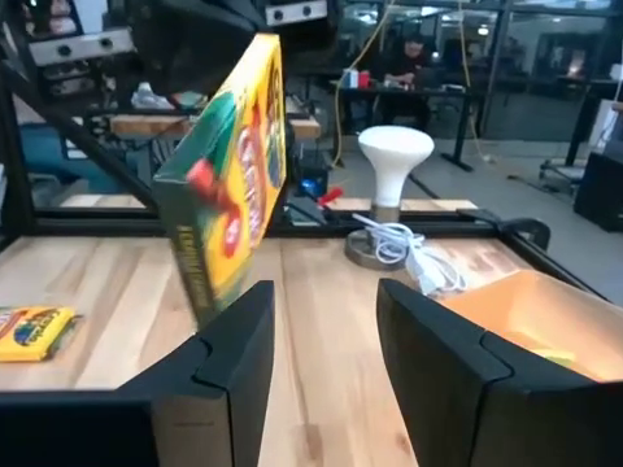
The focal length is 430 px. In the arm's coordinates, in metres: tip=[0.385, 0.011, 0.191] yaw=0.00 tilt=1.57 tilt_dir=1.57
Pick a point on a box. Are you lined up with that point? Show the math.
Box: pixel (219, 180)
Where the gripper would land, going straight down: below the image
Error right in the image ≈ -0.031 m
Error up in the image ≈ 0.016 m
Image right, in the arm's axes = (cos(yaw), sin(yaw)) = (cos(0.00), sin(0.00)) = (1.000, 0.000)
Image up, in the arm's axes = (-sin(yaw), cos(yaw)) = (0.000, 1.000)
Move = error right · image right + error up · image up = -0.031 · (1.000, 0.000) + 0.016 · (0.000, 1.000) = (-0.031, 0.016) m
New position = tip + move = (0.385, 0.011) + (-0.031, 0.016) = (0.354, 0.027) m
Length of the move = √((-0.031)² + 0.016²) = 0.035 m
Lined up (within 0.02 m)? 0.035 ≥ 0.02, so no
